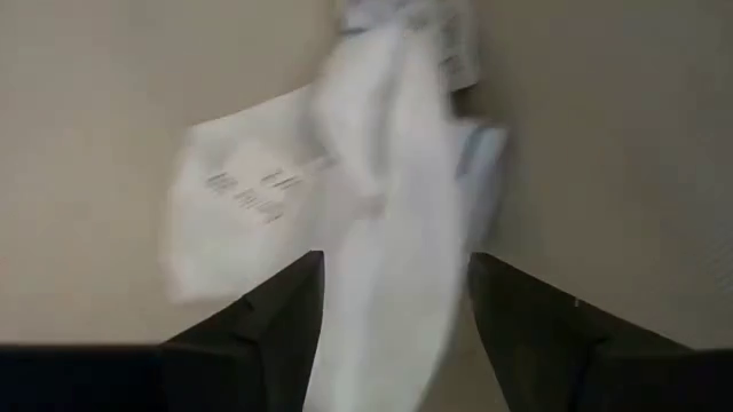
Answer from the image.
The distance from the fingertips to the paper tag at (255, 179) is 148 mm.
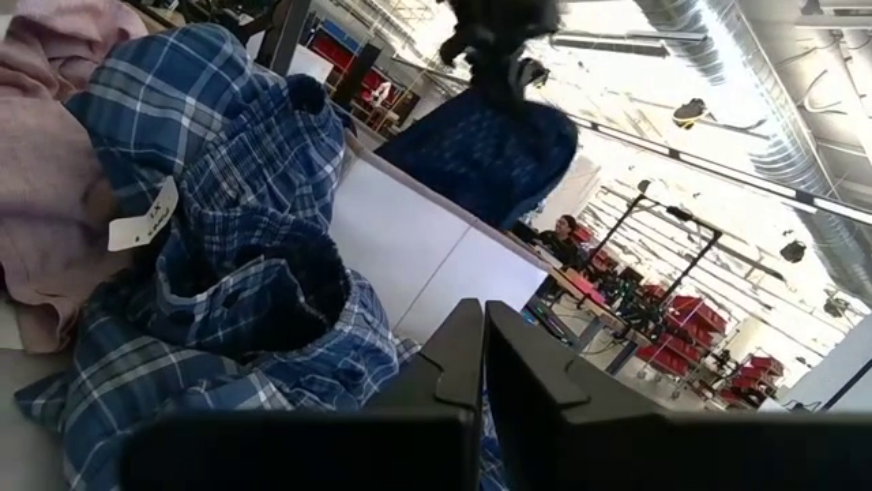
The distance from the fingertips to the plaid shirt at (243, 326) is 154 mm.
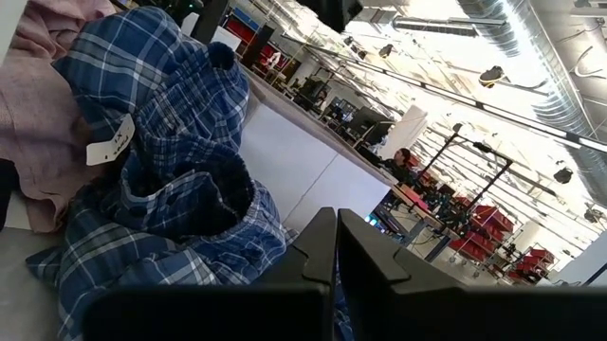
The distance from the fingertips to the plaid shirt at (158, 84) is 192 mm.
